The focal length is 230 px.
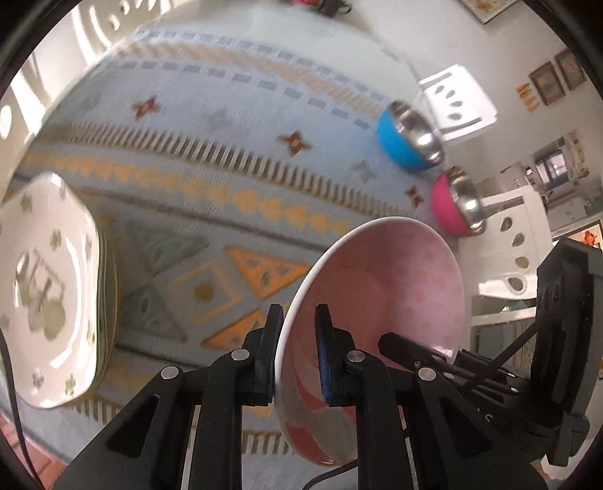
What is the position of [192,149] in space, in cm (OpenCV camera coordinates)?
(-11.1, -10.7, 20.7)

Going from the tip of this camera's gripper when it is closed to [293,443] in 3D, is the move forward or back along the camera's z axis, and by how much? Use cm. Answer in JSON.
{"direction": "back", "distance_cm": 6.2}

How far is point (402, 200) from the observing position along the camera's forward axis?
0.304 m

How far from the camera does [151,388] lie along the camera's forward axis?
5.3cm

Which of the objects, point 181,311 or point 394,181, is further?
point 394,181

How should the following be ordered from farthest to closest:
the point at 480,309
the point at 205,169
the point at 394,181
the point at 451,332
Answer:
the point at 480,309, the point at 394,181, the point at 205,169, the point at 451,332

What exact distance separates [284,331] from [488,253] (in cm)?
68.1

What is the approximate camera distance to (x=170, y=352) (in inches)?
6.18

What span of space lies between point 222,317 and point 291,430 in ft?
0.422

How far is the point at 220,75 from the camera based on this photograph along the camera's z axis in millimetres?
246

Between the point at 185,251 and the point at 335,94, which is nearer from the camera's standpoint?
the point at 185,251

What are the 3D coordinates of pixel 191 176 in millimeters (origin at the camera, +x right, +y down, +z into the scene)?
(-105, -73, 201)

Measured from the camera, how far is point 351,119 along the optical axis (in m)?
0.313

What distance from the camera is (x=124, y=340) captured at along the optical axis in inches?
5.63

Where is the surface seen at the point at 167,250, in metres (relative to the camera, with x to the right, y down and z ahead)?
(-0.113, -0.001, 0.177)

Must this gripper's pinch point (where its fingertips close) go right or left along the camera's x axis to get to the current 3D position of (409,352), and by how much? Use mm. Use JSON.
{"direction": "right", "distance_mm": 71}

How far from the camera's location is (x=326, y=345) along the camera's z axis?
0.083m

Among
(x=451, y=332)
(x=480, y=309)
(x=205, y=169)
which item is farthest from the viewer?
(x=480, y=309)

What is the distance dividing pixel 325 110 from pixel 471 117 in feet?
1.734

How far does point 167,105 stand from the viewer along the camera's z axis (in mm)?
207

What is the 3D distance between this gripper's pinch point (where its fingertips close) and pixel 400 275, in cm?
7.8

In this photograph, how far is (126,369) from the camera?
136 mm

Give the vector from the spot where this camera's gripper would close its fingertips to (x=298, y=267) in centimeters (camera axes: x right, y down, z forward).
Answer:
(0.0, -2.0, 8.8)

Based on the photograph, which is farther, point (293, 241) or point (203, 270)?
point (293, 241)

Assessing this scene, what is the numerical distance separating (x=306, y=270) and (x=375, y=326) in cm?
8.7

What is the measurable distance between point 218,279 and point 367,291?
121mm

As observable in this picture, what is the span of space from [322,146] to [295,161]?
0.052 metres
